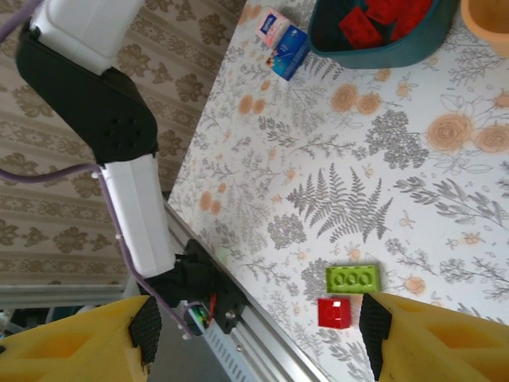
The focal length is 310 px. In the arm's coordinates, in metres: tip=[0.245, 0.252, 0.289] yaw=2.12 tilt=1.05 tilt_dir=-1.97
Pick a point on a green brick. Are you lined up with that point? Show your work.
Green brick: at (345, 280)
Where the gripper would land if it went straight down: (479, 300)
Gap right in the image ~ -0.125 m
Gap up in the image ~ 0.025 m
Image right, in the arm's axes = (cos(yaw), sin(yaw)) = (cos(2.12), sin(2.12)) = (-0.522, 0.853)
Image up, in the arm's axes = (-sin(yaw), cos(yaw)) = (-0.853, -0.522)
Move = gap right * image right + gap up * image up = -0.125 * (-0.522, 0.853) + 0.025 * (-0.853, -0.522) = (0.044, -0.120) m
Target = tip + move = (0.245, 0.252) + (0.044, -0.120) = (0.289, 0.132) m
Length of the move = sqrt(0.044**2 + (-0.120)**2) = 0.128 m
Lined up (within 0.02 m)? 0.128 >= 0.02, so no
